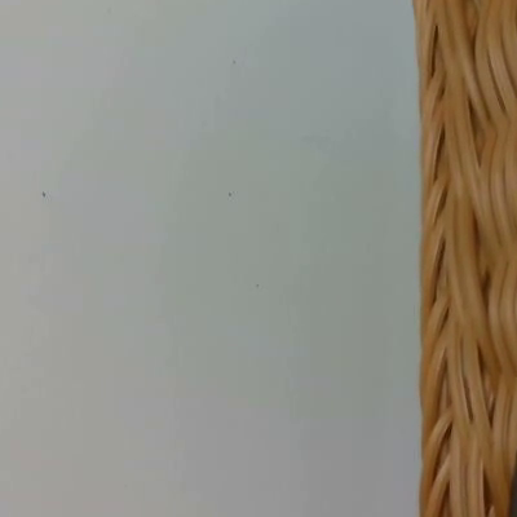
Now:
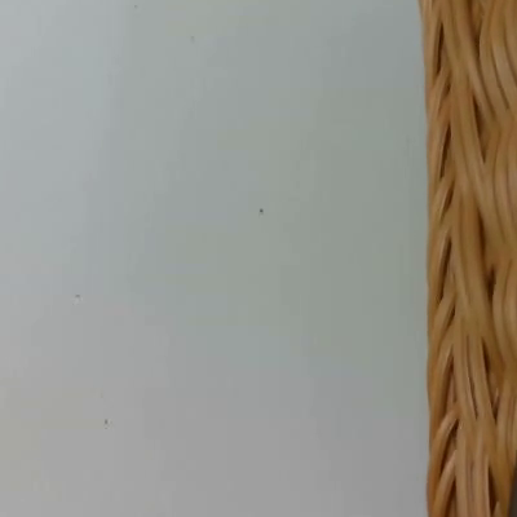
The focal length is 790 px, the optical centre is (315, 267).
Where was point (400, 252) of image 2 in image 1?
[181, 237]
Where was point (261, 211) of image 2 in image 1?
[48, 196]
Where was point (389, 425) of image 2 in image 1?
[166, 391]
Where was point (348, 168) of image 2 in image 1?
[134, 160]
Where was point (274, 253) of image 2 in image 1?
[59, 235]
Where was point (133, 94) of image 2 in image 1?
out of view
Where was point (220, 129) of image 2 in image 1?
[8, 119]
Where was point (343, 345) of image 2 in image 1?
[124, 320]
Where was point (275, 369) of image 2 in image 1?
[57, 340]
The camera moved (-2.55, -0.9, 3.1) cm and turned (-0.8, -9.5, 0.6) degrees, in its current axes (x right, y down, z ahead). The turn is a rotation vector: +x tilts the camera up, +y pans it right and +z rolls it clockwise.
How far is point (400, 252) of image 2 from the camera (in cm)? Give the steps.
In image 1: (181, 237)
Lens distortion: small
With the camera's turn undone = (181, 237) rotated by (0.8, 9.5, -0.6) degrees = (313, 227)
Disparity in x = 313 − 400 = -87 px
Pixels from centre = 313 − 315 = -2 px
Depth = (focal length × move right − pixels from centre × move ahead) / disparity = (790 × (-2.55) − (-2) × 3.1) / (-87) = (-2014.5 − (-6.2)) / (-87) = -2008.3 / (-87) = 23.1 cm
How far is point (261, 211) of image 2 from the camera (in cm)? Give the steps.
In image 1: (48, 196)
Lens distortion: small
With the camera's turn undone = (48, 196) rotated by (0.8, 9.5, -0.6) degrees = (186, 190)
Disparity in x = 186 − 261 = -75 px
Pixels from centre = 186 − 315 = -129 px
Depth = (focal length × move right − pixels from centre × move ahead) / disparity = (790 × (-2.55) − (-129) × 3.1) / (-75) = (-2014.5 − (-399.9)) / (-75) = -1614.6 / (-75) = 21.5 cm
